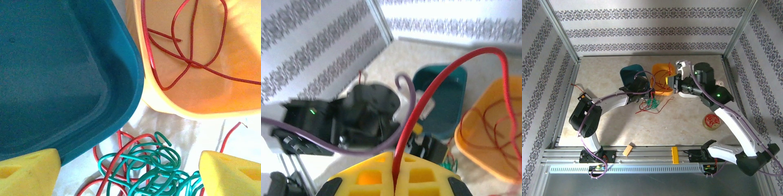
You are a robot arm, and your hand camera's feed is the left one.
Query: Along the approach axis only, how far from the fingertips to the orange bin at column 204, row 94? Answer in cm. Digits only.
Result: 11.9
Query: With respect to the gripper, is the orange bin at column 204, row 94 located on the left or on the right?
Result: right
